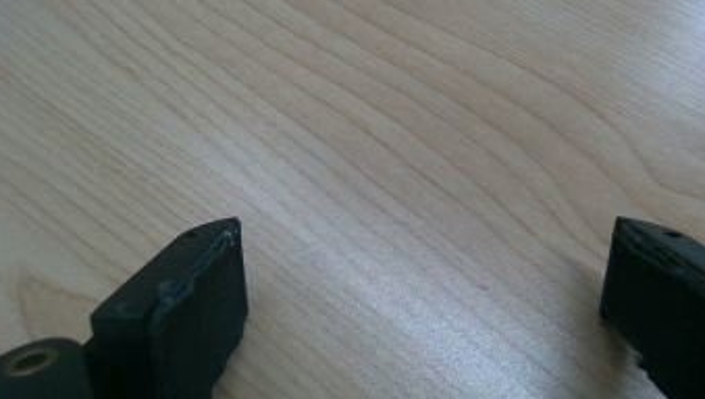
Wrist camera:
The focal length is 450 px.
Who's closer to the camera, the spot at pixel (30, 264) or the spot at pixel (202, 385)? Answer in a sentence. Out of the spot at pixel (30, 264) and the spot at pixel (202, 385), closest to the camera is the spot at pixel (202, 385).
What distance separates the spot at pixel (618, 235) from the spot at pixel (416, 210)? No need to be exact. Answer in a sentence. A straight line from the spot at pixel (618, 235) to the spot at pixel (416, 210) would be 2 in long.
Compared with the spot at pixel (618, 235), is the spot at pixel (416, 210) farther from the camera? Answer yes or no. Yes.
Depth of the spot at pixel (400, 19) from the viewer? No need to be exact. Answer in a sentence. From the lens, the spot at pixel (400, 19) is about 6 in away.
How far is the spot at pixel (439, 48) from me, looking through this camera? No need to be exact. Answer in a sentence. In camera coordinates, the spot at pixel (439, 48) has a depth of 6 in.
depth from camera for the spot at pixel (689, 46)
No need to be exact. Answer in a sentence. The spot at pixel (689, 46) is at a depth of 5 in.
